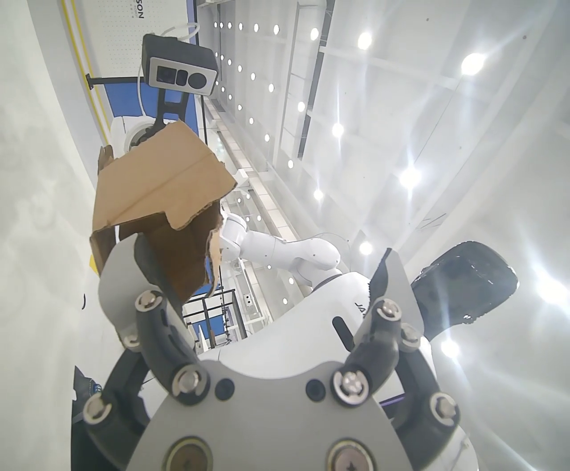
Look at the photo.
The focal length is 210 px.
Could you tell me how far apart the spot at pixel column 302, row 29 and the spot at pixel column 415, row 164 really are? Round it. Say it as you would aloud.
four hundred ten centimetres
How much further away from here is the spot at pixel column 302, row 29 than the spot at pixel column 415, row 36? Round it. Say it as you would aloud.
one hundred fifty-five centimetres
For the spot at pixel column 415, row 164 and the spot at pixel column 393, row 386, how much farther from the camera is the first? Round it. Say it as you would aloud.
three hundred forty-six centimetres
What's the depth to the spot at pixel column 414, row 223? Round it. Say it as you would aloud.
four hundred four centimetres
